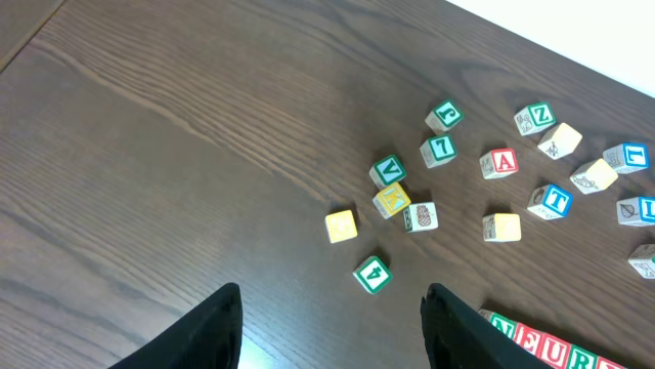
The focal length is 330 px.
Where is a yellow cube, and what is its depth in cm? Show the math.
Pixel: (340, 220)
Edges: (337, 212), (344, 240)
Span in the image = sqrt((344 - 337)^2 + (240 - 212)^2) = 29 px
Real span ≈ 3.2 cm
Depth = focal length * real span / span in the image = 330 * 3.2 / 29 = 36.4 cm
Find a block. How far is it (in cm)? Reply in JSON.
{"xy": [595, 175], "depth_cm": 40.1}
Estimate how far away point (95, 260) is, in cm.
37.9
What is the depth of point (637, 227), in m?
0.42
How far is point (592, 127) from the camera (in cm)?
45.0
